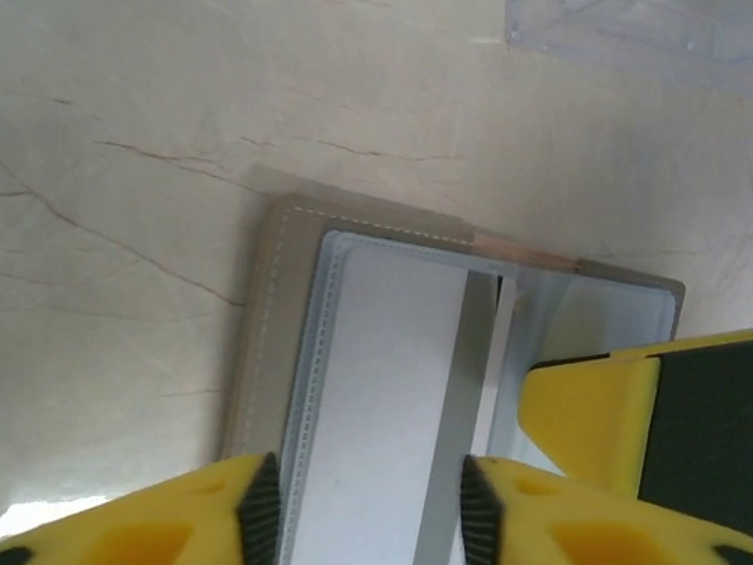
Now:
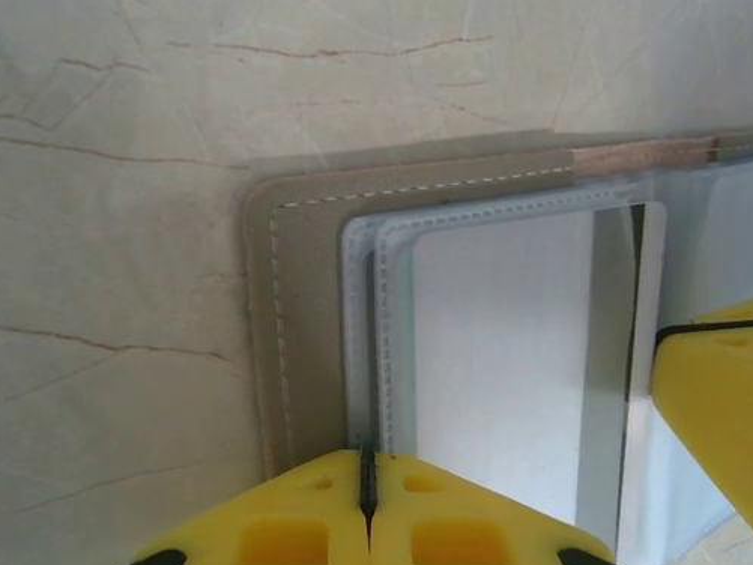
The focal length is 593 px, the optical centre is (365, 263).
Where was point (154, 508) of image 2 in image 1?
[232, 416]
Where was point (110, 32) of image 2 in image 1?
[266, 126]
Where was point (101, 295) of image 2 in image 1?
[232, 268]
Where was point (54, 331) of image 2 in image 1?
[204, 284]
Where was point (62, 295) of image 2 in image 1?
[213, 264]
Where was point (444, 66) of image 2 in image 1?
[438, 171]
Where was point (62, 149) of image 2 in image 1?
[231, 183]
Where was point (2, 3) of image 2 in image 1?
[221, 106]
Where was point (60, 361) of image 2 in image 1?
[203, 303]
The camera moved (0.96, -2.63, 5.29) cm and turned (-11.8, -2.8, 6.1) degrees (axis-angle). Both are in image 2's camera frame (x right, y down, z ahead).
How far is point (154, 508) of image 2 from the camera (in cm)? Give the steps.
In image 1: (232, 416)
Lens distortion: small
Without the rotation = (232, 416) rotated by (11.8, 2.8, -6.1) degrees = (276, 301)
Parallax in y = 301 - 508 = -207 px
Pixels from centre = 301 - 263 = 38 px
Depth = (focal length · move down - pixels from centre · move ahead) / parallax = (593 · (-2.63) - 38 · 5.29) / (-207) = (-1559.59 - 201.02) / (-207) = -1760.61 / (-207) = 8.5 cm
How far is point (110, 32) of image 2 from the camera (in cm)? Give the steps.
In image 1: (266, 126)
Lens distortion: small
Without the rotation = (266, 126) rotated by (11.8, 2.8, -6.1) degrees = (268, 2)
Parallax in x = 268 - 110 = 158 px
Pixels from centre = 268 - 365 = -97 px
Depth = (focal length · move right - pixels from centre · move ahead) / parallax = (593 · 0.96 - (-97) · 5.29) / 158 = (569.28 - (-513.13)) / 158 = 1082.41 / 158 = 6.9 cm
